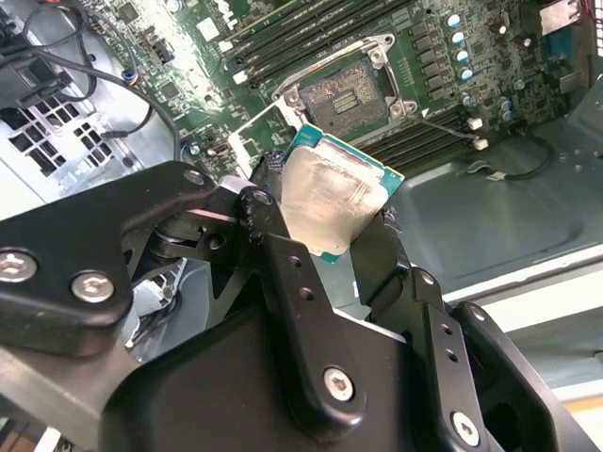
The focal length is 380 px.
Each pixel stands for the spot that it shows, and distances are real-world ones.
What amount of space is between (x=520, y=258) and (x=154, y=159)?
311 mm

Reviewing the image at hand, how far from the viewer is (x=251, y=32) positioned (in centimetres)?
27.1

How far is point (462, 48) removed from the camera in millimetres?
277

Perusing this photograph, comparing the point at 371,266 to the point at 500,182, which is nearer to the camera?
the point at 371,266

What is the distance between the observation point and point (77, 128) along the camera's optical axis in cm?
30.9

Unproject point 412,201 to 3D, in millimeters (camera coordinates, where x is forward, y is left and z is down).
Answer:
(322, -97, -19)

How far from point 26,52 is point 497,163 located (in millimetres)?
347

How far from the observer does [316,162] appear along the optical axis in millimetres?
138

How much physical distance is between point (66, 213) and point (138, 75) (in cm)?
26.4

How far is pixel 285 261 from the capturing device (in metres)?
0.086

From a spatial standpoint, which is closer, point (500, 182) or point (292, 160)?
point (292, 160)

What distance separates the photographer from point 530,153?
0.291m

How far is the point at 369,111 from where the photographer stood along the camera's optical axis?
11.96 inches

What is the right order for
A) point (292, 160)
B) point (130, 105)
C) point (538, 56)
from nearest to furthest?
point (292, 160) → point (538, 56) → point (130, 105)

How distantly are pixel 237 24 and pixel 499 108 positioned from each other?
0.217 metres

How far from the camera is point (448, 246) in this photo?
26.4 cm

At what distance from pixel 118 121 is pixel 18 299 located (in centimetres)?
31.8

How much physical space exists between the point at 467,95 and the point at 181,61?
0.744 feet

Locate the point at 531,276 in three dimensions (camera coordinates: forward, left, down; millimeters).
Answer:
(210, -132, 30)

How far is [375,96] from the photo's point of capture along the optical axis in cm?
29.6

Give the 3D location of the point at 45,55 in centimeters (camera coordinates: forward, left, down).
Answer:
(26.5, 18.2, -12.2)

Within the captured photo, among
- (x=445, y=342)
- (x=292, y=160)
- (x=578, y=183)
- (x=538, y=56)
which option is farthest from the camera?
(x=538, y=56)

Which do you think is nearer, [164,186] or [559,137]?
[164,186]
